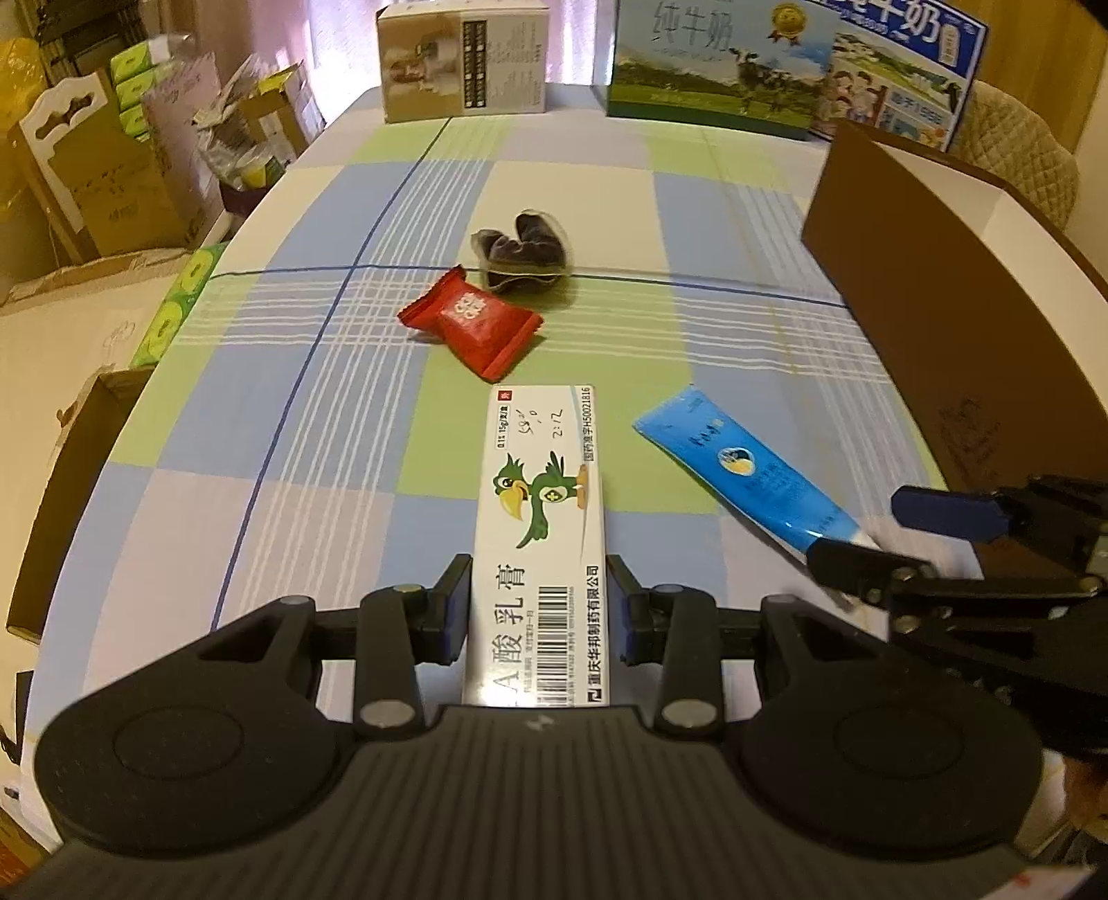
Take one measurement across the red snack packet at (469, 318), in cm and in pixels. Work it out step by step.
Real size ~ 3.6 cm
Edges: (450, 347), (488, 293)
Apparent size = sqrt((488 - 450)**2 + (347 - 293)**2) = 66 px
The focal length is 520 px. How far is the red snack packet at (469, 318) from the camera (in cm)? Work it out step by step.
Distance from the camera = focal length * real size / apparent size = 520 * 3.6 / 66 = 28.4 cm
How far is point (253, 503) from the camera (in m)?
0.218
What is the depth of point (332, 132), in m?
0.469
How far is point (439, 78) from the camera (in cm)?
44.4
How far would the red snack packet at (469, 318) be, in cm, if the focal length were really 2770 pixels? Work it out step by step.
Distance from the camera = focal length * real size / apparent size = 2770 * 3.6 / 66 = 151.1 cm
